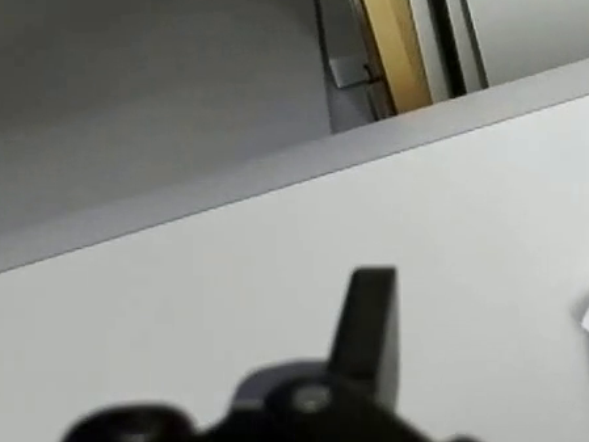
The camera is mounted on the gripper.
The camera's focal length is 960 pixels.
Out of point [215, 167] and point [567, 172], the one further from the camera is point [215, 167].
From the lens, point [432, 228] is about 0.413m away.
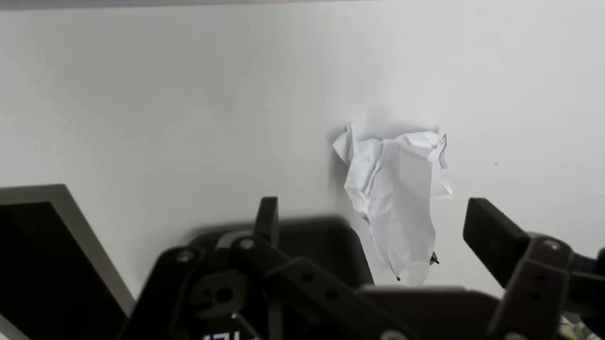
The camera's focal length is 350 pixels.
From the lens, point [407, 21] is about 0.222m away.
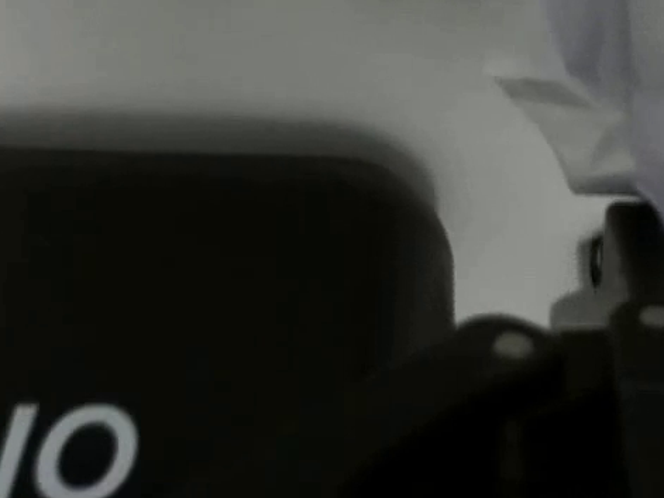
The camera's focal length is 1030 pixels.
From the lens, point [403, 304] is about 0.219m away.
